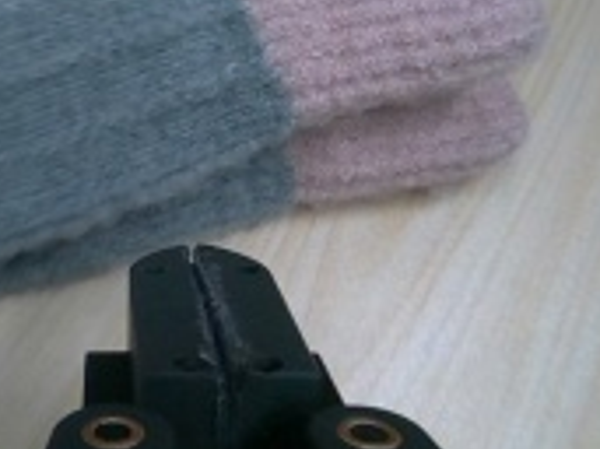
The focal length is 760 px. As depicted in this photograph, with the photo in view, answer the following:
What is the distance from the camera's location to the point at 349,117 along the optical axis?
0.516 feet

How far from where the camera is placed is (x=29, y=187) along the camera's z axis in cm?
12.5

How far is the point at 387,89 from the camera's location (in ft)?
0.504

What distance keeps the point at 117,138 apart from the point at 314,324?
1.99 inches

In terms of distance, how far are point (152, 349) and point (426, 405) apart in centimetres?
8.1

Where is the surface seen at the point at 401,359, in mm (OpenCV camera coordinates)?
(18, 26, 150)

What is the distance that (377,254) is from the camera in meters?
0.159

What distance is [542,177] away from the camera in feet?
0.605

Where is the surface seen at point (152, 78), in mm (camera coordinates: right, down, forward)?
(-27, -27, 138)

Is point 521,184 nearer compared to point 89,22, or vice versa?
point 89,22

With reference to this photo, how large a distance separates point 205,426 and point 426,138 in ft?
0.339

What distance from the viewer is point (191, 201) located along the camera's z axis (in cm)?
14.1

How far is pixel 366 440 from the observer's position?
0.072 metres

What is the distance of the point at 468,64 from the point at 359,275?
0.046 meters

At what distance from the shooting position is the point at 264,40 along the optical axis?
14.9cm

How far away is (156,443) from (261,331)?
2.0cm

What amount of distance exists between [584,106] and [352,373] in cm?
9.5

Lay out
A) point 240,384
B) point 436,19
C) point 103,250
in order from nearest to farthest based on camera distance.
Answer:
point 240,384, point 103,250, point 436,19

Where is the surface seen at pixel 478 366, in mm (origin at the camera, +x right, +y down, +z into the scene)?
(33, 27, 156)

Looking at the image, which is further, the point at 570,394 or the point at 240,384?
the point at 570,394

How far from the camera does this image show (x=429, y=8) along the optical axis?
159mm

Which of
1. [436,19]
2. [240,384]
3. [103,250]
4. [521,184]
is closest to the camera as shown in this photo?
[240,384]

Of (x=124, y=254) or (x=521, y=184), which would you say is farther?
(x=521, y=184)
